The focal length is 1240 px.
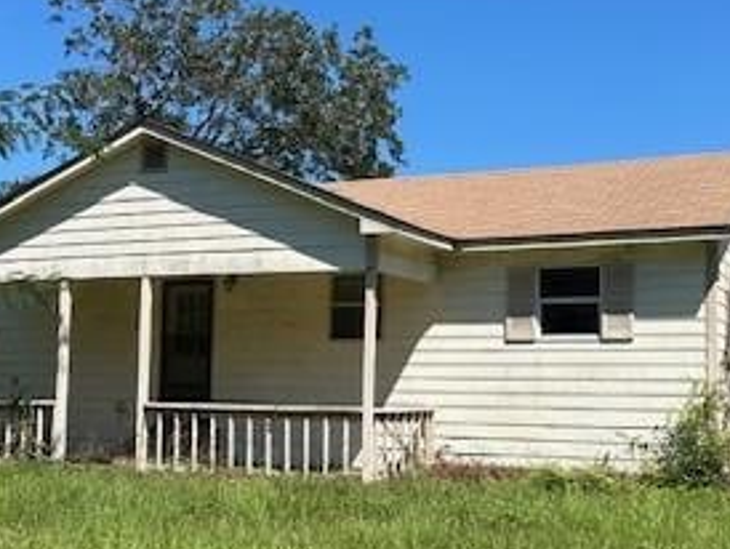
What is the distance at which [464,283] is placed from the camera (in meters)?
15.7

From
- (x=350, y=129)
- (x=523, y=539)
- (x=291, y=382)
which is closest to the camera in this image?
(x=523, y=539)

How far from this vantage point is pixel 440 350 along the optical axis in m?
15.8

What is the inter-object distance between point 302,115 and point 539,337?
21.8 metres

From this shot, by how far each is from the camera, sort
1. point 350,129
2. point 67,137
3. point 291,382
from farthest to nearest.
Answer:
point 350,129
point 291,382
point 67,137

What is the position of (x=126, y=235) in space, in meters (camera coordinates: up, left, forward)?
(0.49, 3.05, 15.80)

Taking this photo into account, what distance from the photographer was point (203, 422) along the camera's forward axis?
1742 cm

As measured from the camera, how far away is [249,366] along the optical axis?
17.1 metres

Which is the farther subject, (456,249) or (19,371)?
(19,371)

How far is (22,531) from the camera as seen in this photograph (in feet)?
29.4

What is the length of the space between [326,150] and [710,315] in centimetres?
2295

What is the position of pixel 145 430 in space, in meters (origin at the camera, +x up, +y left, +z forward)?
(-1.94, 2.74, 15.36)

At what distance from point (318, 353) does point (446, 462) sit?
239cm

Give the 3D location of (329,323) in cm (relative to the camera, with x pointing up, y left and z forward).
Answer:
(-66, 49, 1662)

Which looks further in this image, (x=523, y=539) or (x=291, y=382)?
(x=291, y=382)

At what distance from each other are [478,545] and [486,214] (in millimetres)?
8115

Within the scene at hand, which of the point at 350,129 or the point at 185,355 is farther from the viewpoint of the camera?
the point at 350,129

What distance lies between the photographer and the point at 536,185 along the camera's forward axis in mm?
17665

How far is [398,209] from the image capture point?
693 inches

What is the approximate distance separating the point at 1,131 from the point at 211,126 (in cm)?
2310

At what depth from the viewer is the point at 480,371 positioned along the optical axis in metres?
15.4

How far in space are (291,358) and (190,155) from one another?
3.16 m

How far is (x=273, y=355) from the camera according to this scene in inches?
668
